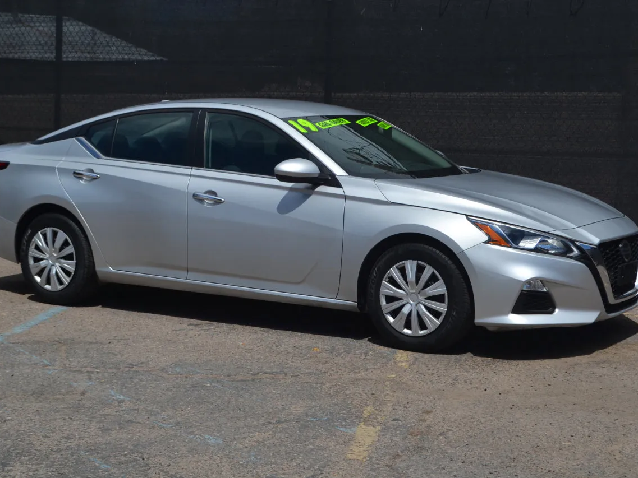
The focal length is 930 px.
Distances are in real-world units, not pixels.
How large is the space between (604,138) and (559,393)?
350 centimetres

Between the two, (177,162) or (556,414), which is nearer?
(556,414)

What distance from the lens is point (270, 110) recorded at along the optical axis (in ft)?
21.9

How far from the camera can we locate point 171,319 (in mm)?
6894

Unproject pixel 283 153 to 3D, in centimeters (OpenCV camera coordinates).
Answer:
(-24, -59, 642)

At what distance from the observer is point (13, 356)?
5851 mm

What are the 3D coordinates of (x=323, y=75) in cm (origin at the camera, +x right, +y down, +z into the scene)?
(4, -159, 905)

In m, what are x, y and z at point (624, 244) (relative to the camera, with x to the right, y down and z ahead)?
(2.02, 0.03, 6.15)

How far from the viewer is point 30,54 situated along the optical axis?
1025 centimetres

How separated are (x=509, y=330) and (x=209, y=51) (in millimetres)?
4617

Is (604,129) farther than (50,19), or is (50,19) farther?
(50,19)

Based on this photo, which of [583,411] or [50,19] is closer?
[583,411]

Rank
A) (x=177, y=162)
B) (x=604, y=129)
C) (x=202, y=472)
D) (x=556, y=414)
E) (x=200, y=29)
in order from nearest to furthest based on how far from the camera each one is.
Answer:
(x=202, y=472) → (x=556, y=414) → (x=177, y=162) → (x=604, y=129) → (x=200, y=29)

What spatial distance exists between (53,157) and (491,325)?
3662mm

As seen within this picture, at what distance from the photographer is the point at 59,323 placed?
21.9 ft

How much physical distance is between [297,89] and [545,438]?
17.9 feet

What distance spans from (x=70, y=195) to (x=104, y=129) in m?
0.58

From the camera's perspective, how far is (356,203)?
604 cm

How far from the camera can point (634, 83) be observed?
25.7 ft

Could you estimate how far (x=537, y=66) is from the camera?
26.9ft

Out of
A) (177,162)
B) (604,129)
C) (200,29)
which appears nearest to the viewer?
(177,162)

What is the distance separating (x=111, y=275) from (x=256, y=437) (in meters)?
2.90

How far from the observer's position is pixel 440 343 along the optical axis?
5843mm
